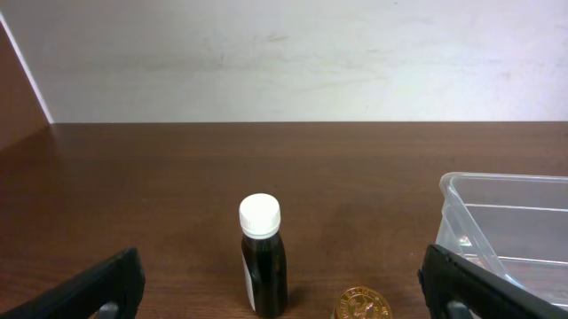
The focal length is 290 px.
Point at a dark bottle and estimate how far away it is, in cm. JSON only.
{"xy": [259, 209], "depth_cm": 20.8}
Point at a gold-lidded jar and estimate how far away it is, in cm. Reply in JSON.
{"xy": [361, 304], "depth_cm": 20.5}
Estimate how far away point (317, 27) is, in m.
0.531
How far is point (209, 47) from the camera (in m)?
0.554
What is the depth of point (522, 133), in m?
0.559
